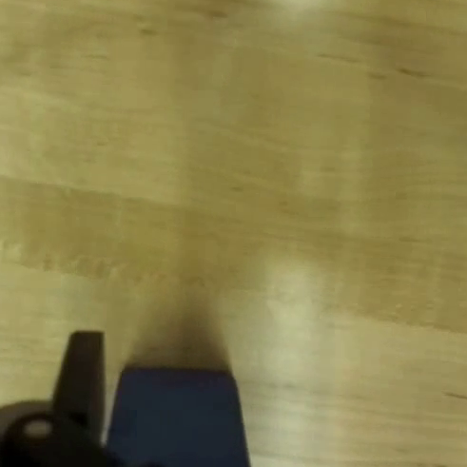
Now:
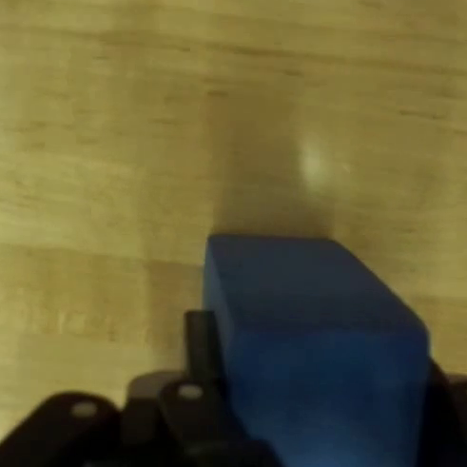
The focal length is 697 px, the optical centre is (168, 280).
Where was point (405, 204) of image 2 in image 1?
[325, 144]
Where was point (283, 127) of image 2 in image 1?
[209, 65]
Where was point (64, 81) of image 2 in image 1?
[4, 14]
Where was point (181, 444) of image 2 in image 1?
on the gripper
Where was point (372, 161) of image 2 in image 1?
[293, 100]
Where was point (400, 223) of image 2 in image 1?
[320, 162]
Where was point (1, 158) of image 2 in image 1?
out of view
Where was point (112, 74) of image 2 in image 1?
[49, 9]
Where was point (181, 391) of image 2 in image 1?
on the gripper
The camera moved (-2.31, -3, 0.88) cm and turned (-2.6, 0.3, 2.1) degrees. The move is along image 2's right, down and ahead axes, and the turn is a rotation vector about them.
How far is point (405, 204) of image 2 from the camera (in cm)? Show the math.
Match in image 1: (325, 144)
Lens distortion: small
Without the rotation = (325, 144) rotated by (2.6, -0.3, -2.1) degrees = (317, 105)
Shift in y = 105 - 204 = -99 px
Pixels from centre = 105 - 280 = -175 px
Depth = (focal length · move down - pixels from centre · move ahead) / shift = (697 · (-3) - (-175) · 0.88) / (-99) = (-2091 - (-154)) / (-99) = -1937 / (-99) = 19.6 cm
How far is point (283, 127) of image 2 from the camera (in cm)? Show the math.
Match in image 1: (209, 65)
Lens distortion: small
Without the rotation = (209, 65) rotated by (2.6, -0.3, -2.1) degrees = (197, 29)
Shift in y = 29 - 127 = -98 px
Pixels from centre = 29 - 280 = -251 px
Depth = (focal length · move down - pixels from centre · move ahead) / shift = (697 · (-3) - (-251) · 0.88) / (-98) = (-2091 - (-220.88)) / (-98) = -1870.12 / (-98) = 19.1 cm
